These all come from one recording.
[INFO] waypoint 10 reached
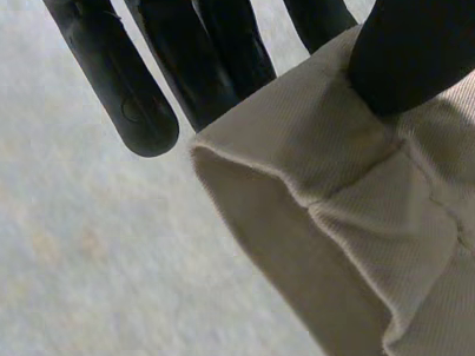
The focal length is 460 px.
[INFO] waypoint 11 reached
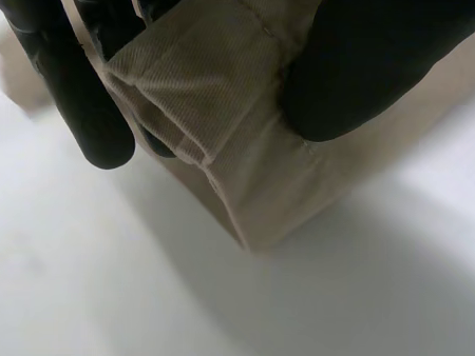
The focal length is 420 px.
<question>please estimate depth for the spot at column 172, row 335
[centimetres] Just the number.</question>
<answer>28.7</answer>
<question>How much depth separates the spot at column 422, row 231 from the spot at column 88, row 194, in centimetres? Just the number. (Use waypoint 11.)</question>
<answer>7.3</answer>
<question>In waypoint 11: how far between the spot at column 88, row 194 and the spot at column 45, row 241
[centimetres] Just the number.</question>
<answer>5.3</answer>
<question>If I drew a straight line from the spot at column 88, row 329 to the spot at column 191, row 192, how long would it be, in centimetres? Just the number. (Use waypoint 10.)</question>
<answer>23.6</answer>
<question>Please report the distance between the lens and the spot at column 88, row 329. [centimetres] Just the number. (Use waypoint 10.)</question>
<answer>67.2</answer>
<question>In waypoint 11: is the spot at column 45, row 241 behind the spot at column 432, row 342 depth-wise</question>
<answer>yes</answer>
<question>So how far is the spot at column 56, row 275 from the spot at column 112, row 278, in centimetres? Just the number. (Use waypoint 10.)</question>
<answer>7.6</answer>
